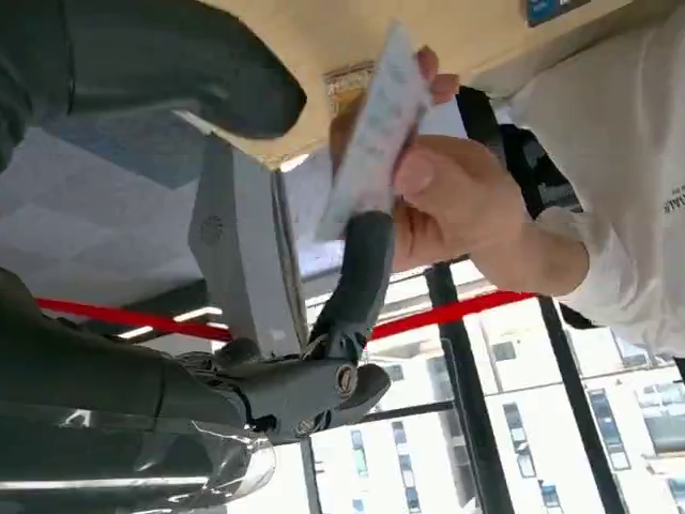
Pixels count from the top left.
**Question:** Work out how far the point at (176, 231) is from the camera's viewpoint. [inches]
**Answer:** 96.4 inches

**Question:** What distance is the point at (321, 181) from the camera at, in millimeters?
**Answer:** 2326 millimeters

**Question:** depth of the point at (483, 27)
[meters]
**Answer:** 0.493 meters

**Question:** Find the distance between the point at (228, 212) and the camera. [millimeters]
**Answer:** 1343 millimeters

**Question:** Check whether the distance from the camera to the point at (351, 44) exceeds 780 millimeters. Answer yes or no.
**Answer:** no

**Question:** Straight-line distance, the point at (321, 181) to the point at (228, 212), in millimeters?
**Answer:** 1038 millimeters

